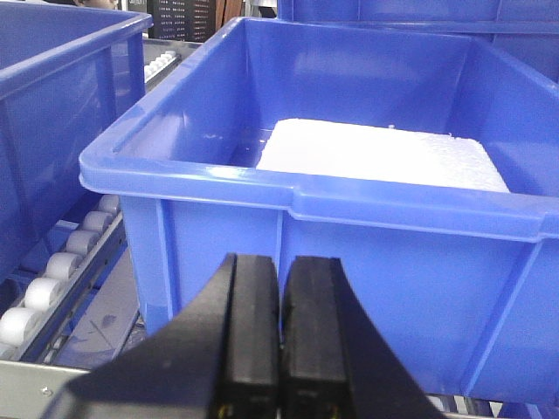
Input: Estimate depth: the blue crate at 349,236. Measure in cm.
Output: Its depth is about 23.3 centimetres.
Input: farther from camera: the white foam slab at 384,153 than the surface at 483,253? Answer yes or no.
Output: Yes.
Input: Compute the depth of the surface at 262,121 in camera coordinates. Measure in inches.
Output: Approximately 27.3 inches.
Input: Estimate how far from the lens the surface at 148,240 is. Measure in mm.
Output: Roughly 253 millimetres from the viewpoint.
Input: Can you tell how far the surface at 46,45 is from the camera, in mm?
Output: Close to 617 millimetres.
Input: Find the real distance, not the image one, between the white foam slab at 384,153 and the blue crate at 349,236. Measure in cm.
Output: Straight line: 25.0 centimetres.
